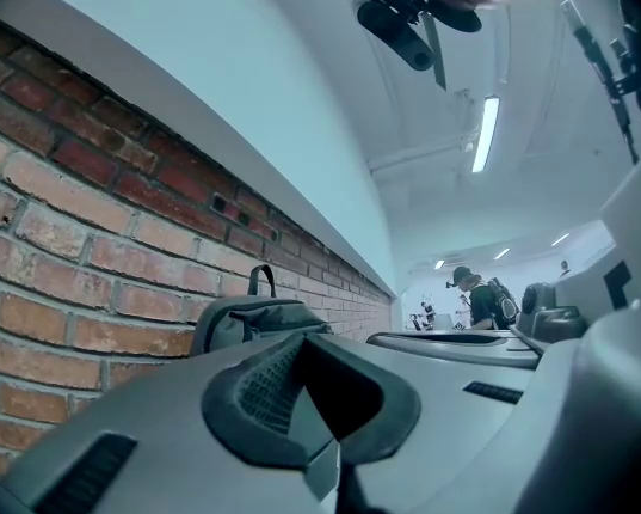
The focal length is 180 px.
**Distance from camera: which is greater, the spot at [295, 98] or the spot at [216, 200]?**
spot at [295, 98]

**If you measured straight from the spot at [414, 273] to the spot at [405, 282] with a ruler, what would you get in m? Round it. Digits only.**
0.7

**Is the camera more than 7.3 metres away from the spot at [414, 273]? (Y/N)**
N

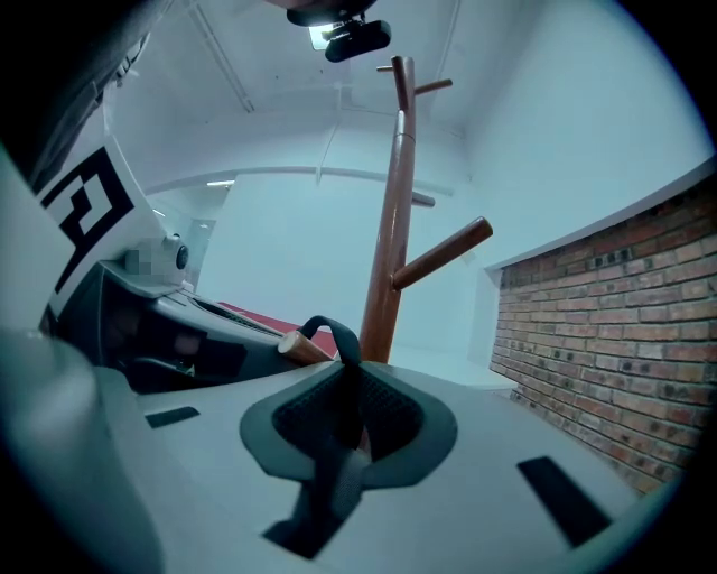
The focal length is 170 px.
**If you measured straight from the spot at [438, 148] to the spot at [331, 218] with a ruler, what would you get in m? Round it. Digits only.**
1.3

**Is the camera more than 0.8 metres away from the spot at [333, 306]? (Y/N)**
Y

